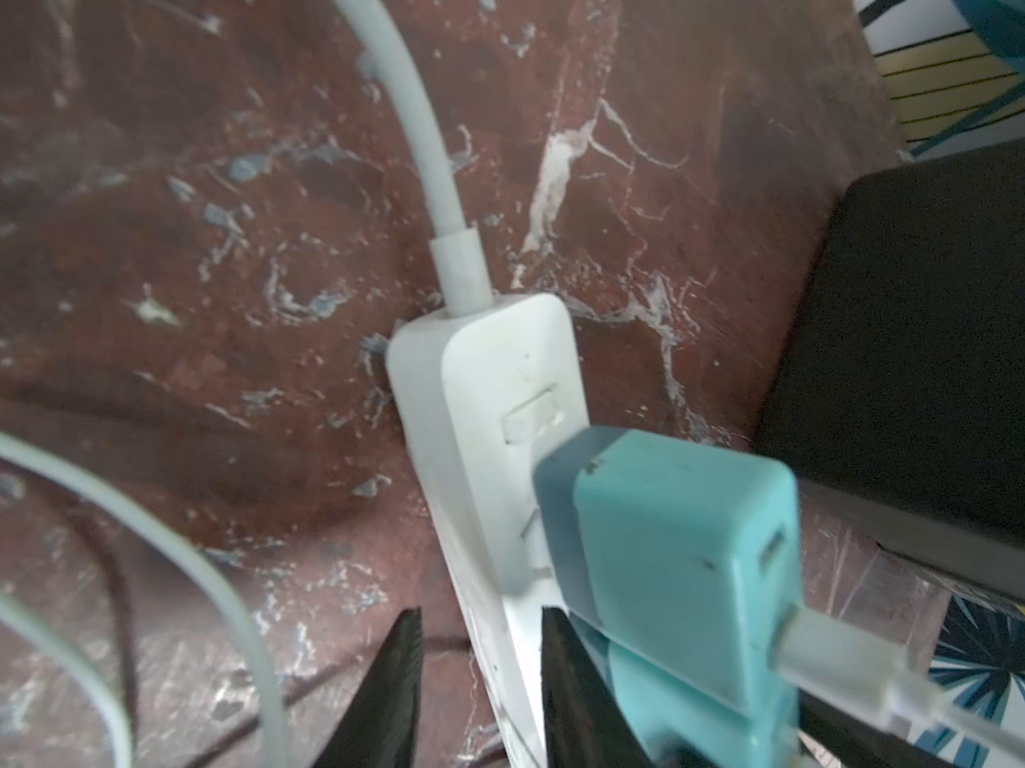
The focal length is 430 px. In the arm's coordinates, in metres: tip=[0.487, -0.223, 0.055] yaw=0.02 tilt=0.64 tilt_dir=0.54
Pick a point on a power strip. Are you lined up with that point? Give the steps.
Power strip: at (485, 412)
Going straight down, the gripper lands at: (417, 555)
Gap right in the image ≈ 0.003 m
Gap up in the image ≈ 0.045 m
Image right, in the arm's axes = (cos(yaw), sin(yaw)) = (cos(0.02), sin(0.02)) = (1.000, 0.020)
Image up, in the arm's axes = (-sin(yaw), cos(yaw)) = (-0.020, 1.000)
Move = gap right · image right + gap up · image up = 0.003 · (1.000, 0.020) + 0.045 · (-0.020, 1.000) = (0.002, 0.045) m
Target = tip + move = (0.487, -0.223) + (0.002, 0.045) = (0.489, -0.178) m
Distance to move = √(0.002² + 0.045²) = 0.045 m
Lined up (within 0.02 m)? 0.045 ≥ 0.02, so no
